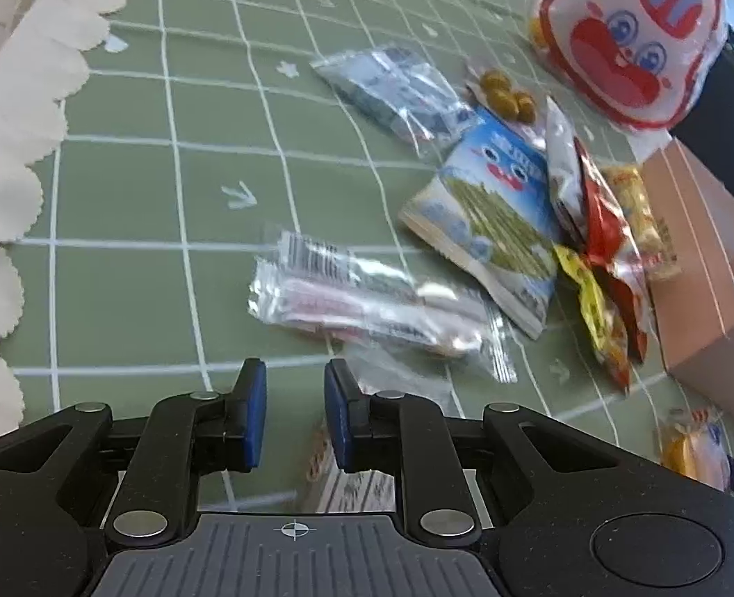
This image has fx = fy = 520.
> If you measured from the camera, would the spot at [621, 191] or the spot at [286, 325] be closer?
the spot at [286, 325]
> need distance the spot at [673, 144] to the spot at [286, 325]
about 15.1 inches
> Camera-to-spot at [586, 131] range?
about 17.5 inches
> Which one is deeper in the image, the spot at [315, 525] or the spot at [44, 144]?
the spot at [44, 144]
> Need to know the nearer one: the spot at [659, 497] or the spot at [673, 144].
the spot at [659, 497]
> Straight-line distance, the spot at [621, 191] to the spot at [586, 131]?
about 3.7 inches
